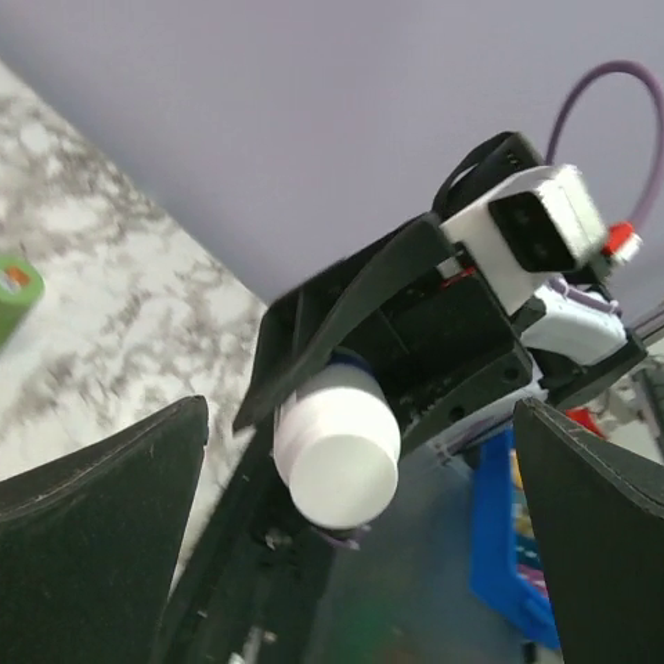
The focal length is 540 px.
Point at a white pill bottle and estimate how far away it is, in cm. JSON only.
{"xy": [336, 436], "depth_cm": 18.6}
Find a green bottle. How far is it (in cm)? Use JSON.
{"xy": [4, 287], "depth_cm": 41.6}
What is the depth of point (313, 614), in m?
0.586
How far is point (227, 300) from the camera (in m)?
0.779
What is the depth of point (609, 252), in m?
0.239
